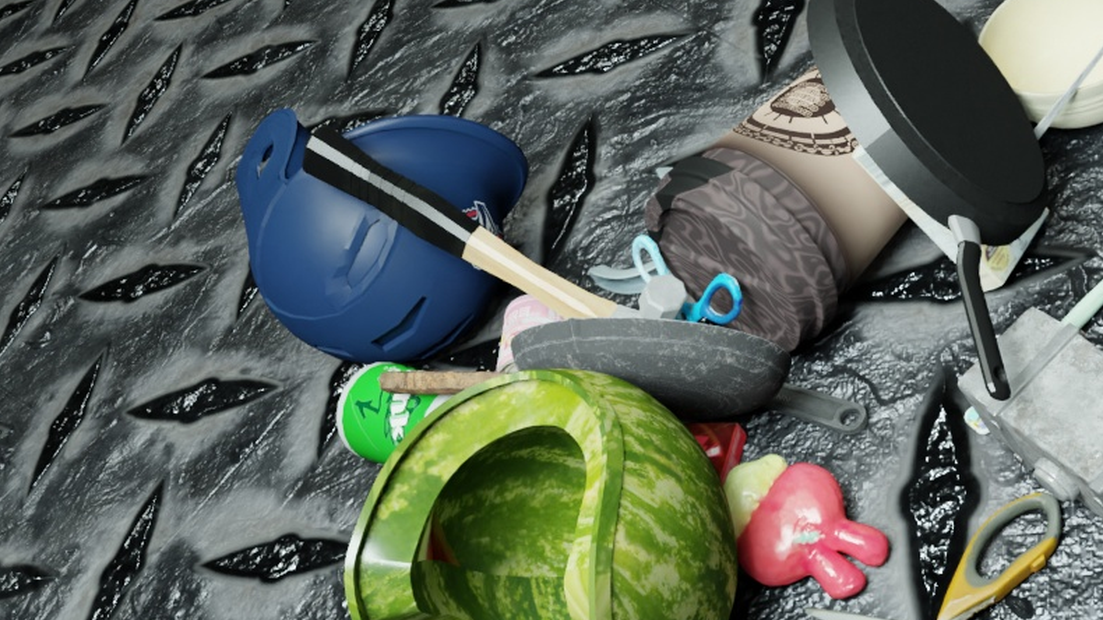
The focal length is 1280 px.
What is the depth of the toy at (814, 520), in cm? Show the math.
Opposite edges: (736, 540), (888, 540)
True size ~ 10.7 cm
Apparent size = 888 - 736 = 152 px
Distance from the camera = focal length * true size / apparent size = 1280 * 10.7 / 152 = 90.1 cm
